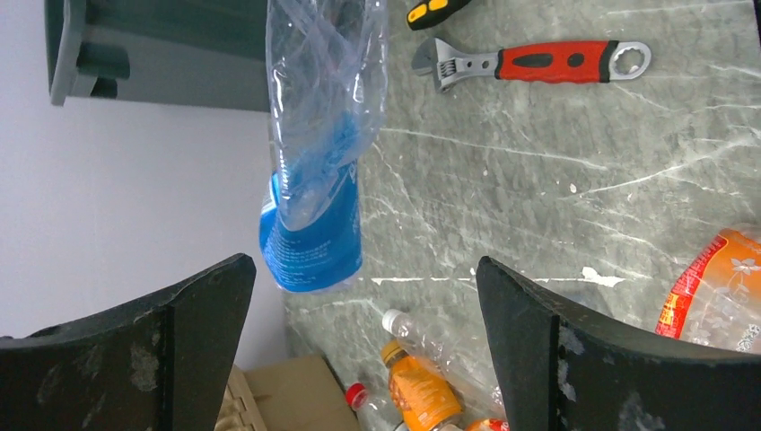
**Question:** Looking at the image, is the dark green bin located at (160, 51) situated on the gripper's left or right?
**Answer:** left

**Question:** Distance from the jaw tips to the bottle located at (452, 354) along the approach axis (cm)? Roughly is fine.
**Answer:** about 9 cm

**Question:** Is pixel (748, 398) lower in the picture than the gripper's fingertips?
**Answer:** yes

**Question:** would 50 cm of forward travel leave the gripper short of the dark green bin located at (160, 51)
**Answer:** no

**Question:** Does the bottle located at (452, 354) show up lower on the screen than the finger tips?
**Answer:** yes

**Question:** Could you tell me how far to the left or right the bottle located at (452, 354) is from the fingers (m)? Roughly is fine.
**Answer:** right: 0.09 m

